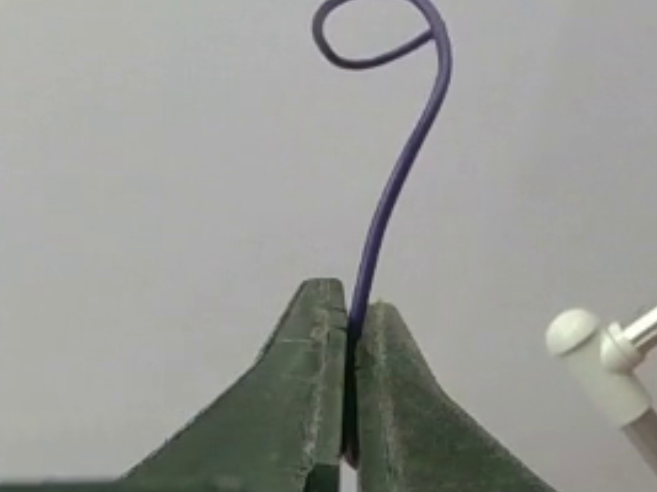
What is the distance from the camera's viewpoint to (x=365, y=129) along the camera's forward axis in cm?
70.9

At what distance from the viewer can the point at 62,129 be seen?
676 mm

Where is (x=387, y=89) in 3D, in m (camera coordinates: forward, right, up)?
(0.714, 0.040, 0.106)

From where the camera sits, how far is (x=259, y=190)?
0.695 metres

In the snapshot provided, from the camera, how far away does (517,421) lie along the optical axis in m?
0.716

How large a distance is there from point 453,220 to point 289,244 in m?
0.113

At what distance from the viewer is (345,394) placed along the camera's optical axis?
0.109 metres

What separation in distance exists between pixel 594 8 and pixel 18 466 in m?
0.491

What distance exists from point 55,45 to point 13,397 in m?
0.222

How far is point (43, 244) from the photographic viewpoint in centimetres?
66.9

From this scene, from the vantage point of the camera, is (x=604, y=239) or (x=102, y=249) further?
(x=604, y=239)

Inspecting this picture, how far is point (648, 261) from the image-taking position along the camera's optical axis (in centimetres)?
73.9

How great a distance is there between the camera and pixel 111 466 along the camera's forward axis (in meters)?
0.668

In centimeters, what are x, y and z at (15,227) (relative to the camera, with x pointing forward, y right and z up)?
(66.7, -19.4, 1.2)

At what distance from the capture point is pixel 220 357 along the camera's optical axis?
0.684 meters

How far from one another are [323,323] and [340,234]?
57.4cm

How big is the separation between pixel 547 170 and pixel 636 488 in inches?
8.83

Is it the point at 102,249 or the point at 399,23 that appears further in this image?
the point at 399,23

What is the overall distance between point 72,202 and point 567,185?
1.089 ft

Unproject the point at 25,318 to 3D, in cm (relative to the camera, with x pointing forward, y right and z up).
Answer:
(66.5, -18.7, -4.4)
